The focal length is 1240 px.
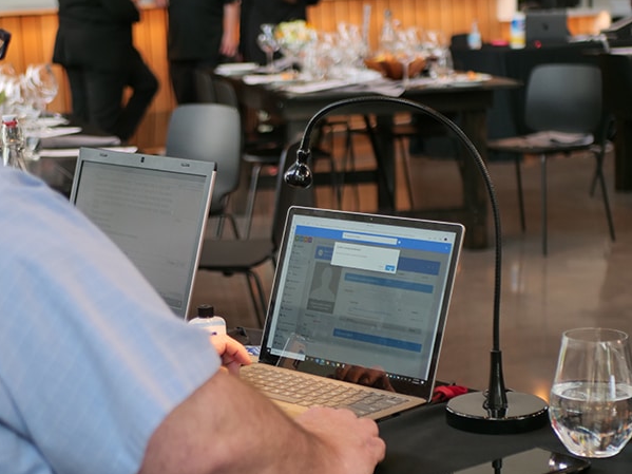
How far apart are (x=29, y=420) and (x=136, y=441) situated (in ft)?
0.33

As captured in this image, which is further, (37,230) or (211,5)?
(211,5)

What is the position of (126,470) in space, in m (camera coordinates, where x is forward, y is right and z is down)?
(1.08, -0.17, 0.20)

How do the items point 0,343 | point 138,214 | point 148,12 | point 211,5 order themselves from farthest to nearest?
point 148,12 > point 211,5 > point 138,214 > point 0,343

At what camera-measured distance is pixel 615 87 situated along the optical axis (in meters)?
7.07

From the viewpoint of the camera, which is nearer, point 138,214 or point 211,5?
point 138,214

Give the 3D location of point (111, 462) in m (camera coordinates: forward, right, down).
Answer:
(1.08, -0.18, 0.20)

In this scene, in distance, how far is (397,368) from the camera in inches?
66.8

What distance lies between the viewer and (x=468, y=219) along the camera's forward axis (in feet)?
19.9

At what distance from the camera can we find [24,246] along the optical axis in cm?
108

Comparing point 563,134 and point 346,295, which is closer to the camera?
point 346,295

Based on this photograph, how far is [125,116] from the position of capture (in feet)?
24.8

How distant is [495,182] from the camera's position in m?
7.87

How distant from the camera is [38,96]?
15.9ft

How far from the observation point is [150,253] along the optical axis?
2.02 metres

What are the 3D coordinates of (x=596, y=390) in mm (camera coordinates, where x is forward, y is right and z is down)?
(1453, 327, 178)

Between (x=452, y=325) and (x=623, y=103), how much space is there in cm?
286

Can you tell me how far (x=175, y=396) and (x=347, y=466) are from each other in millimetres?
320

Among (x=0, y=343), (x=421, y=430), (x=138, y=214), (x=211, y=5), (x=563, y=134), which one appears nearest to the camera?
(x=0, y=343)

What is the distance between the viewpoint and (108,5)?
280 inches

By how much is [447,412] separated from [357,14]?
8746mm

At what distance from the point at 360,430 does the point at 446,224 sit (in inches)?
14.6

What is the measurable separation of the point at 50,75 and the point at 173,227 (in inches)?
117
